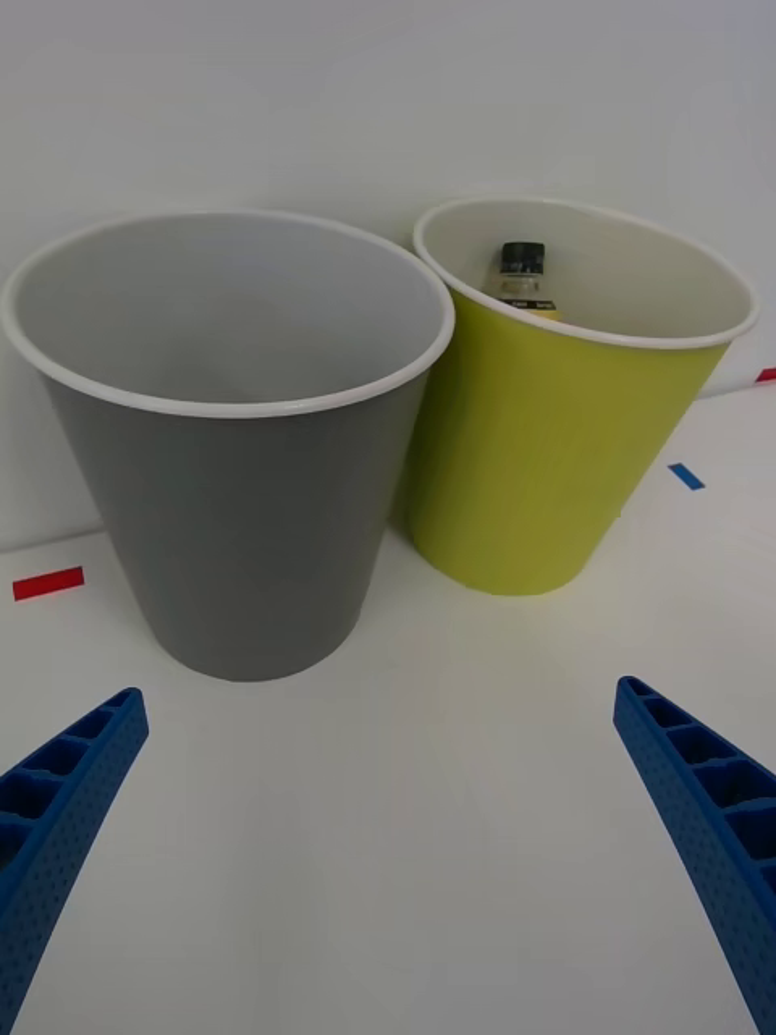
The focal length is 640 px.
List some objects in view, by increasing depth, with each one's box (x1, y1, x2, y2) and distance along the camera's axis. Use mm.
1. yellow-green bucket: [407, 197, 758, 595], 365 mm
2. gray bucket: [0, 212, 454, 681], 442 mm
3. red tape strip: [13, 566, 84, 602], 448 mm
4. bottle with black cap: [487, 241, 559, 320], 450 mm
5. blue tape strip: [669, 463, 705, 490], 628 mm

